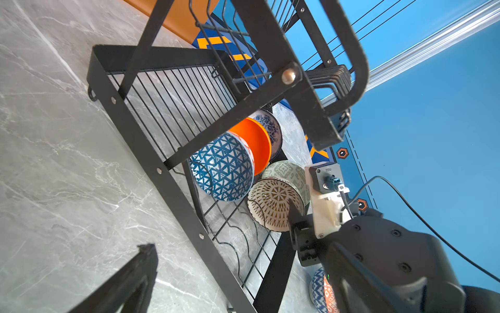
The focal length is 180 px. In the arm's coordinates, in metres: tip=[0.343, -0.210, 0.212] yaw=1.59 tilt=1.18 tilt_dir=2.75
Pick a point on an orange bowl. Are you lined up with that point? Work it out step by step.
Orange bowl: at (249, 129)
Going straight down, the gripper lands at: (128, 262)
Error right in the image ≈ 0.117 m
Error up in the image ≈ 0.203 m
Image right, in the arm's axes = (cos(yaw), sin(yaw)) = (cos(1.59), sin(1.59)) = (-0.019, 1.000)
Image up, in the arm's axes = (-sin(yaw), cos(yaw)) = (-1.000, -0.019)
Move = error right * image right + error up * image up = 0.117 * (-0.019, 1.000) + 0.203 * (-1.000, -0.019) = (-0.205, 0.113) m
Goal = tip + move = (0.343, -0.210) + (-0.205, 0.113) = (0.138, -0.097) m
Distance to move = sqrt((-0.205)^2 + 0.113^2) = 0.234 m
Lined up (within 0.02 m)? 0.234 >= 0.02, so no
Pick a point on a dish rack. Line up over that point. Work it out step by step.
Dish rack: at (174, 96)
Going straight down, the gripper lands at: (128, 262)
Error right in the image ≈ -0.001 m
Error up in the image ≈ 0.265 m
Image right, in the arm's axes = (cos(yaw), sin(yaw)) = (cos(1.59), sin(1.59)) = (-0.019, 1.000)
Image up, in the arm's axes = (-sin(yaw), cos(yaw)) = (-1.000, -0.019)
Move = error right * image right + error up * image up = -0.001 * (-0.019, 1.000) + 0.265 * (-1.000, -0.019) = (-0.265, -0.006) m
Goal = tip + move = (0.343, -0.210) + (-0.265, -0.006) = (0.078, -0.216) m
Distance to move = sqrt((-0.265)^2 + (-0.006)^2) = 0.265 m
Lined up before moving (within 0.02 m)? 0.265 >= 0.02, so no
